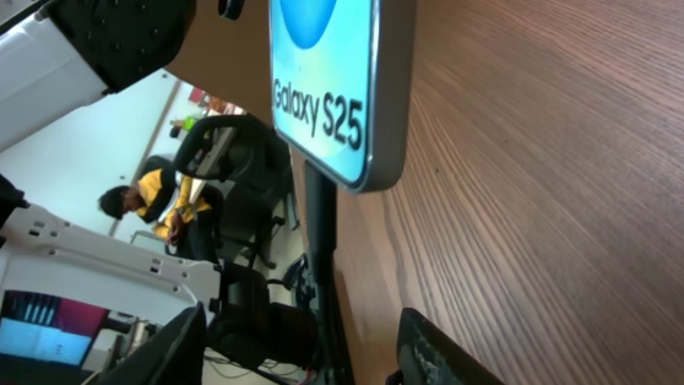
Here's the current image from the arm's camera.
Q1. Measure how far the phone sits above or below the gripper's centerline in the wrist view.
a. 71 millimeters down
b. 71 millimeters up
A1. b

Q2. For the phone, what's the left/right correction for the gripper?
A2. 7 millimeters right

